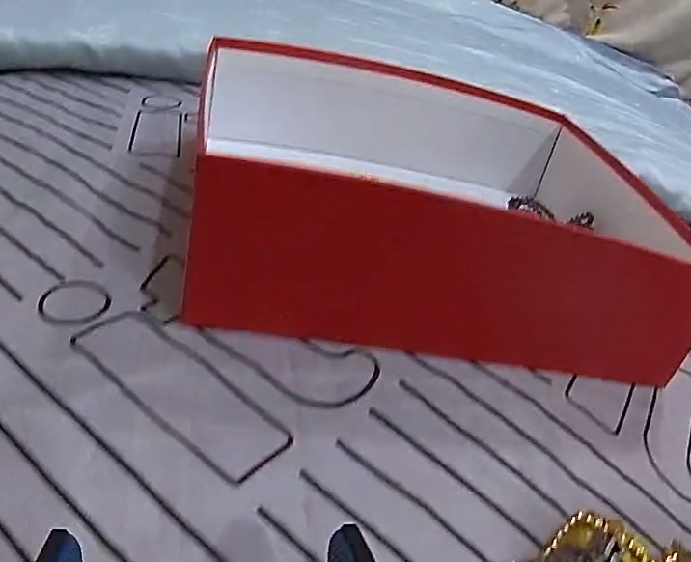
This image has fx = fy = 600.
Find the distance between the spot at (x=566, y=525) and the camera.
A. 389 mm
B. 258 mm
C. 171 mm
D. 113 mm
C. 171 mm
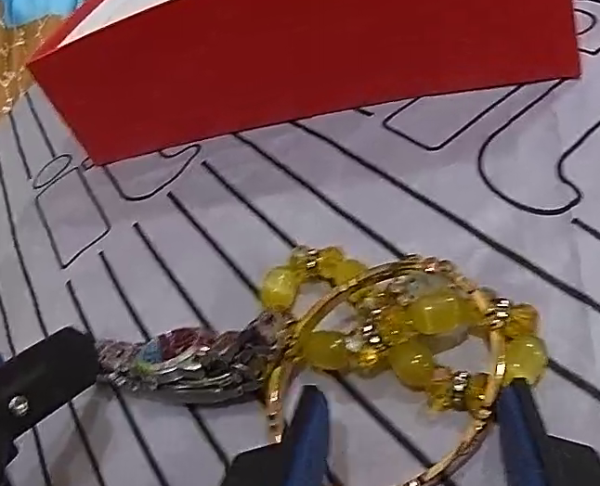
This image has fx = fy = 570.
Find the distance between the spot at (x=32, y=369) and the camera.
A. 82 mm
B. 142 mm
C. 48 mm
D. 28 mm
B. 142 mm
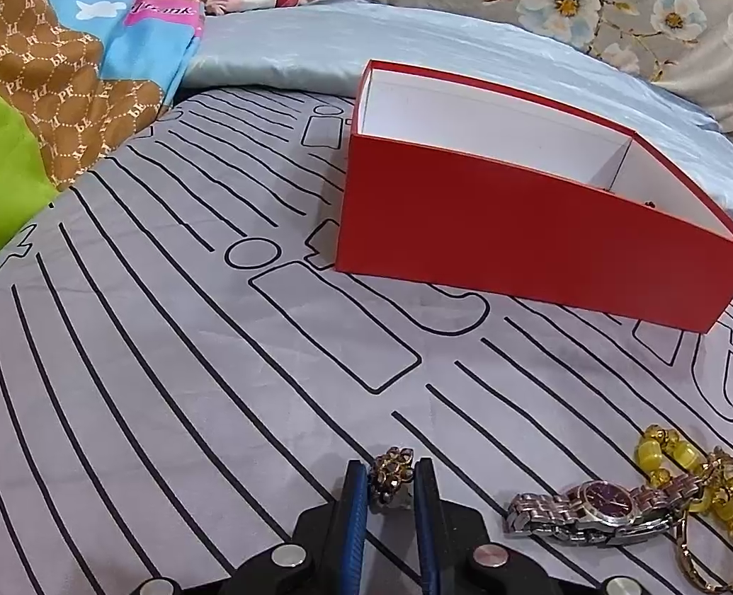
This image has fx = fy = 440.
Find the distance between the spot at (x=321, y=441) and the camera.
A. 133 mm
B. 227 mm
A. 133 mm
